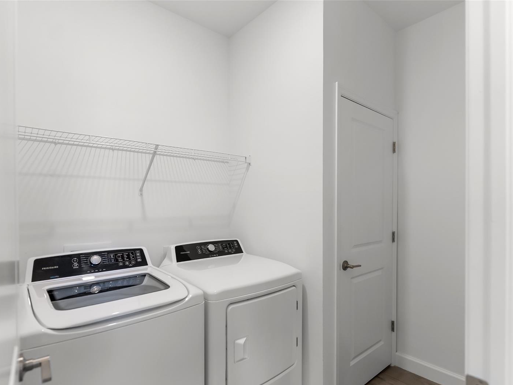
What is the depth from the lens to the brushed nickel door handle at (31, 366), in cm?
63.2
